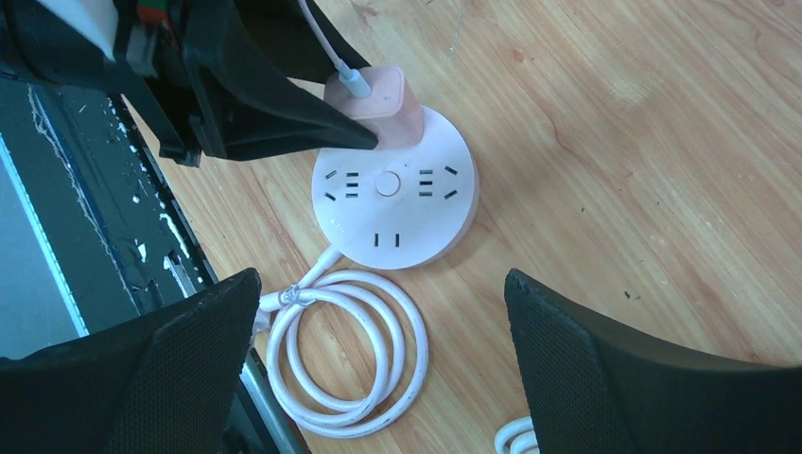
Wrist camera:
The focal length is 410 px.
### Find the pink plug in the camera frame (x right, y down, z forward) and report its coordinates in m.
(-0.004, -0.054, 0.195)

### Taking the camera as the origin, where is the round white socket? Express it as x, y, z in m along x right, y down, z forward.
(0.000, -0.018, 0.237)

